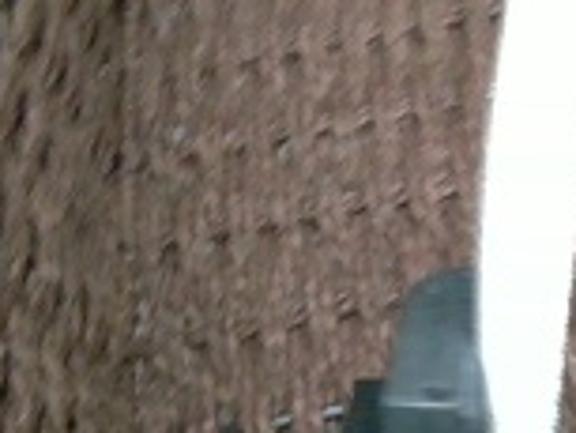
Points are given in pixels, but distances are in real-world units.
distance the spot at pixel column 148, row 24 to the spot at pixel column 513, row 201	0.188 m
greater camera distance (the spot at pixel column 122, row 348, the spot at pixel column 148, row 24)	the spot at pixel column 148, row 24
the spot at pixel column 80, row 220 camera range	0.190 m
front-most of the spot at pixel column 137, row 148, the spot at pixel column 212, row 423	the spot at pixel column 212, row 423
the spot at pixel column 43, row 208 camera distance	0.171 m
